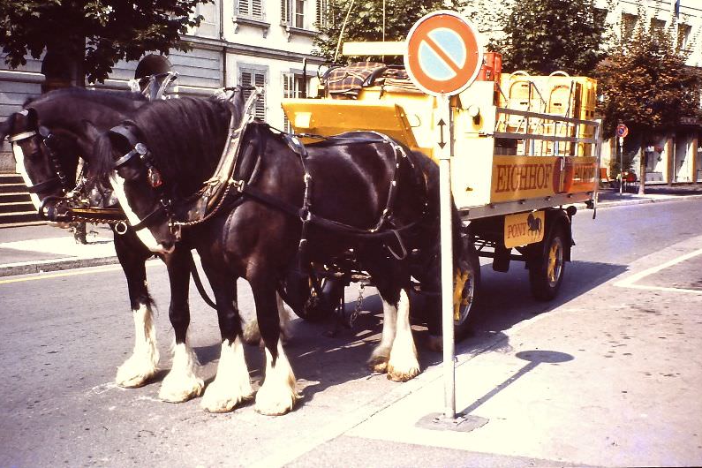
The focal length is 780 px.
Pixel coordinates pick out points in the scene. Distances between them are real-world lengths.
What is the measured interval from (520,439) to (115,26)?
40.6 feet

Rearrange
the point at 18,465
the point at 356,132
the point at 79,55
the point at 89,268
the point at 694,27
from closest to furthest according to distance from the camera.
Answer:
1. the point at 18,465
2. the point at 356,132
3. the point at 89,268
4. the point at 79,55
5. the point at 694,27

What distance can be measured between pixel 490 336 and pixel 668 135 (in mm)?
41517

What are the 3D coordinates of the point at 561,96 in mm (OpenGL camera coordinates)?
(2525, 1650, -9414)

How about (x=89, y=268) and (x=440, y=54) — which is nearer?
(x=440, y=54)

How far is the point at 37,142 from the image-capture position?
486cm

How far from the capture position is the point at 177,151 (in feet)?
14.9

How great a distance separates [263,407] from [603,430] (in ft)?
6.51

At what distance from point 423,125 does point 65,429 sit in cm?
438

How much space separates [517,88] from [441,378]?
5.07m

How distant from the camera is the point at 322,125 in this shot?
7.32 m

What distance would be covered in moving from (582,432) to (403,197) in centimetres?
224

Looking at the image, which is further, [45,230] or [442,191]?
[45,230]

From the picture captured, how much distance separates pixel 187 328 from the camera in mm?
5262

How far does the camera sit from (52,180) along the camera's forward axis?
4.94 meters

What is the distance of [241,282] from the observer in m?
9.91

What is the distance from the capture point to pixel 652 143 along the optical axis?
36713mm

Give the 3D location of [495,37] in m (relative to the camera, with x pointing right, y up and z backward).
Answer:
(5.25, 7.12, -28.41)

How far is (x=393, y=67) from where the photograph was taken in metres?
8.23

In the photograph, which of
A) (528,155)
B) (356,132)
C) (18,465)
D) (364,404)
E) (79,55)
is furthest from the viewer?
(79,55)

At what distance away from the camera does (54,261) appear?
11237mm

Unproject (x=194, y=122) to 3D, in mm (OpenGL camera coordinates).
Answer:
(-925, 661, -4638)

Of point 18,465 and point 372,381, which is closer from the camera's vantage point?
point 18,465
